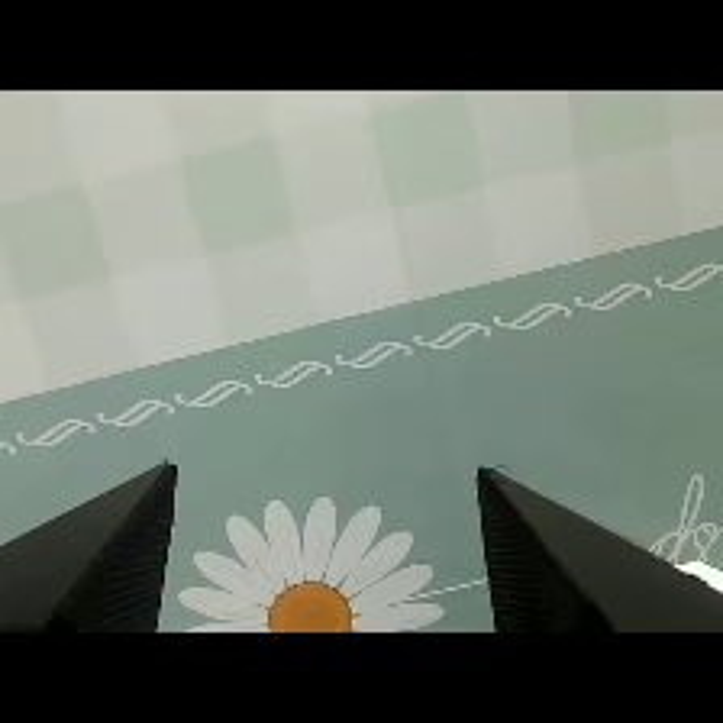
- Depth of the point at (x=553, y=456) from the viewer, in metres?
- 0.339 metres
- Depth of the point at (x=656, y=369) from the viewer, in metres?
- 0.332 metres
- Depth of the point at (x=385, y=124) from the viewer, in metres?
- 0.307 metres
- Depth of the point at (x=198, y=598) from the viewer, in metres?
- 0.346 metres
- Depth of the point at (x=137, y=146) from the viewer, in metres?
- 0.305 metres
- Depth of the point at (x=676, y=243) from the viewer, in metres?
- 0.321 metres
